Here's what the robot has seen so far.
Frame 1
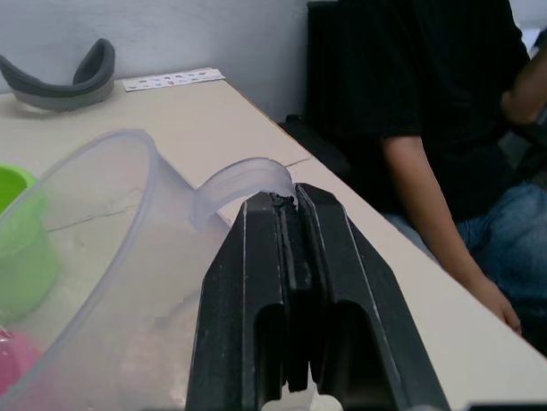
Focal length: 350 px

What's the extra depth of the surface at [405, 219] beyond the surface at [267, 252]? 66.0 centimeters.
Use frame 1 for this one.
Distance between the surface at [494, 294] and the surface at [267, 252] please 70.5 centimeters.
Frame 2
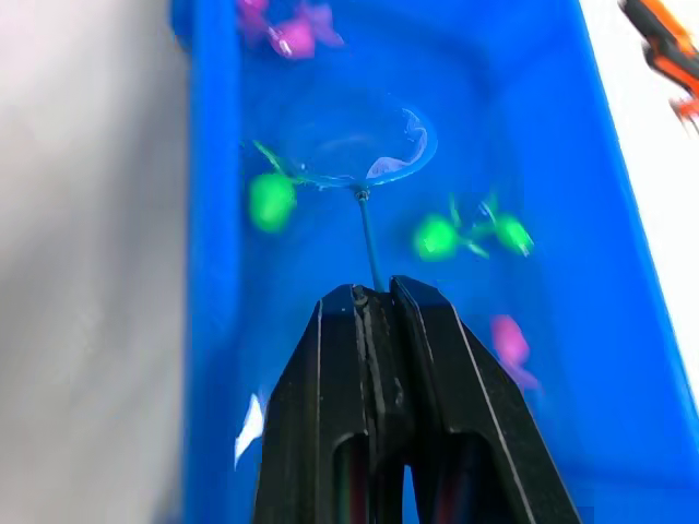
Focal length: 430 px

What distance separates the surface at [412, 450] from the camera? 6.3 centimeters.
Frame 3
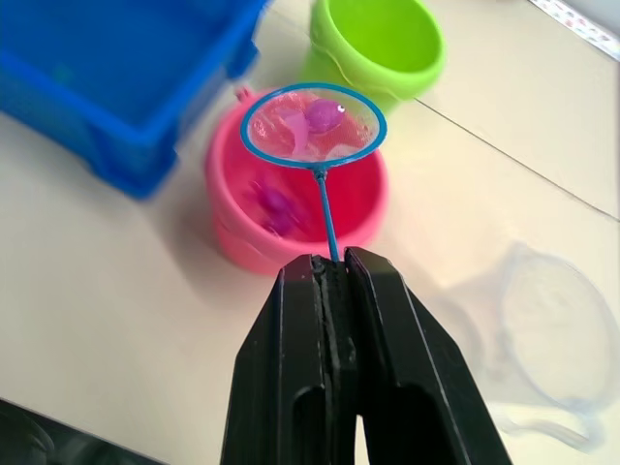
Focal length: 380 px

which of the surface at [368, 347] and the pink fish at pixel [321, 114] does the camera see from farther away The pink fish at pixel [321, 114].
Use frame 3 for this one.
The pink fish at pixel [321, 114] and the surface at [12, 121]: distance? 21.8 centimeters.
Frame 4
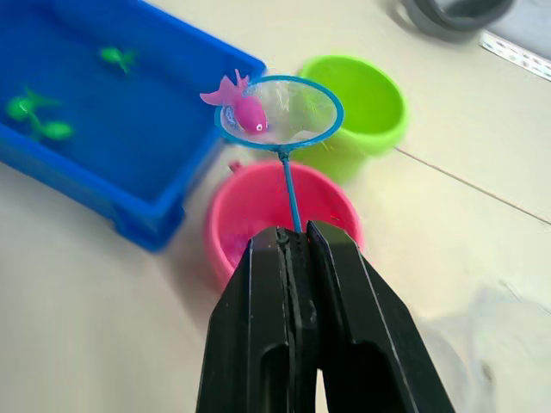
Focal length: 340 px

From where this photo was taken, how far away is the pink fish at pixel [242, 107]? 20.5 centimeters.
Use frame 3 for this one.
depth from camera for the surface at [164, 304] 25.2 centimeters.
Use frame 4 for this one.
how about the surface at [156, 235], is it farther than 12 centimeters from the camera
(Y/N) Y.
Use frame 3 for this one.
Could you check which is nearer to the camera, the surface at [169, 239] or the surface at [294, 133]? The surface at [294, 133].
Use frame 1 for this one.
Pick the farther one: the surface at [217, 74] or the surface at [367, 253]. The surface at [217, 74].
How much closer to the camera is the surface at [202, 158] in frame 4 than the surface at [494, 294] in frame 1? 37.0 centimeters.
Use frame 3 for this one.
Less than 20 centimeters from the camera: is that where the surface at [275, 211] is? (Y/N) N.
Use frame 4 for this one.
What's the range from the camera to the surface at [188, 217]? 29.9 centimeters.
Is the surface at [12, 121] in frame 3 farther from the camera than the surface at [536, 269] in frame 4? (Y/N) N.
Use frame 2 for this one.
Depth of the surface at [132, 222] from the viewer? 15.4 centimeters.
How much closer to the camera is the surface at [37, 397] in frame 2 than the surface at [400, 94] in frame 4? 19.6 centimeters.
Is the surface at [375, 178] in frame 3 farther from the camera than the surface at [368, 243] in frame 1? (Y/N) Y.
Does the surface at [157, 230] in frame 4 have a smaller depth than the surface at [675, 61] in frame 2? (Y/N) Y.
